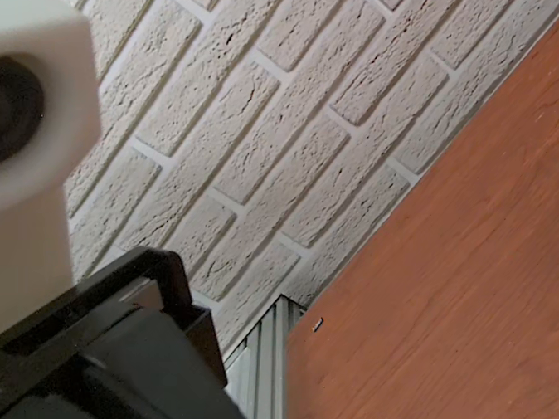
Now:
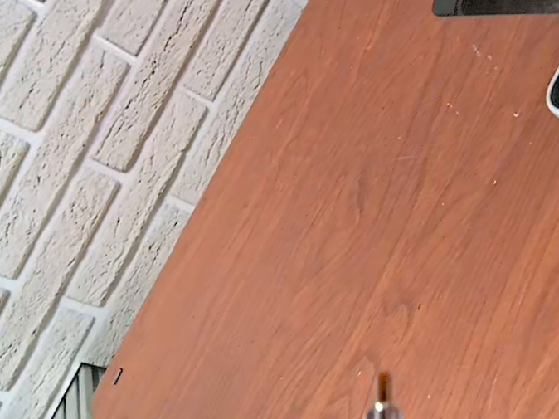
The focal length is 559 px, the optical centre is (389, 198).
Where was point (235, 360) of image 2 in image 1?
[463, 373]
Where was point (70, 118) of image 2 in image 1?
[319, 63]
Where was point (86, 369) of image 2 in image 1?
[284, 301]
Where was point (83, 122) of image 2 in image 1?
[330, 69]
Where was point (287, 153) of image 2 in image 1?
[548, 154]
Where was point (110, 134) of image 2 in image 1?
[352, 86]
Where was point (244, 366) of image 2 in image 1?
[474, 385]
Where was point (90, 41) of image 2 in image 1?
out of view
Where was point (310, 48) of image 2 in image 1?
out of view
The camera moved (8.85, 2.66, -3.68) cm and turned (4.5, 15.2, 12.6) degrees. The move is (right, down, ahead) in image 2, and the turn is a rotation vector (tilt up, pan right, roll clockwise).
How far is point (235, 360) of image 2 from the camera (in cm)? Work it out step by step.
In image 1: (463, 373)
Lens distortion: small, but non-square pixels can throw off triangulation
Depth ≈ 40.3 cm
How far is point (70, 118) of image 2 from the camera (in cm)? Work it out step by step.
In image 1: (319, 63)
Lens distortion: small, but non-square pixels can throw off triangulation
Depth ≈ 56.6 cm
